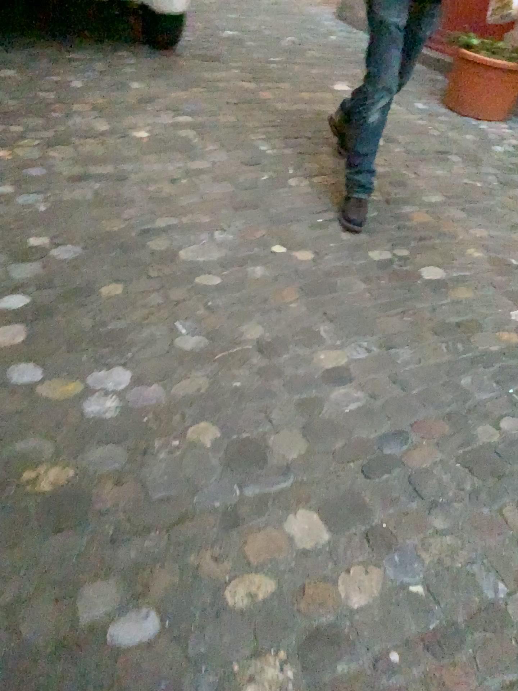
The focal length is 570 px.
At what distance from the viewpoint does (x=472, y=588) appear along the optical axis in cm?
120

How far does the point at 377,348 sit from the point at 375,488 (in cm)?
53

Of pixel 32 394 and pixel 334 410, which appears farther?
pixel 334 410

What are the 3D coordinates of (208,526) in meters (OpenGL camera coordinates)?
(-0.11, -0.40, -1.23)

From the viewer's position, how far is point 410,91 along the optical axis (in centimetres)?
387

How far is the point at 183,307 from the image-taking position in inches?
70.3

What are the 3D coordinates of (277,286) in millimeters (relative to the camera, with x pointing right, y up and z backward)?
(68, 177, -1952)

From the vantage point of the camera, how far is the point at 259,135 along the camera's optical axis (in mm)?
2984

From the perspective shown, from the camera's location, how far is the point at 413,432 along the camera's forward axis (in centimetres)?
153

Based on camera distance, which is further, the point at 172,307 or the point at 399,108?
the point at 399,108

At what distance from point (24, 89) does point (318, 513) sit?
2834 millimetres

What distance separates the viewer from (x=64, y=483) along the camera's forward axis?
4.13ft

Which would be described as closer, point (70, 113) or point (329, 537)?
point (329, 537)

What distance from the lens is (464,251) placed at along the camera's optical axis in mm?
2340

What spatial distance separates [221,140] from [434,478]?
2.07 meters

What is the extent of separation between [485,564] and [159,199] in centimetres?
173

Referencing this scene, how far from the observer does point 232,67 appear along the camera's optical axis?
12.7 ft

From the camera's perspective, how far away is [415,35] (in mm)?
2217

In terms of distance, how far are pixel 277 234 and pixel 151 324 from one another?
740 mm

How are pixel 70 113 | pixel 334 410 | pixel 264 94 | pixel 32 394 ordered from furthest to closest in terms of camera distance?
pixel 264 94 > pixel 70 113 > pixel 334 410 > pixel 32 394

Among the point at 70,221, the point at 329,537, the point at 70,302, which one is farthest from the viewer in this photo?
the point at 70,221

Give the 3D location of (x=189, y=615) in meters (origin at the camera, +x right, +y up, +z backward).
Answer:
(-0.13, -0.52, -1.08)

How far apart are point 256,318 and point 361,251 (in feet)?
2.11
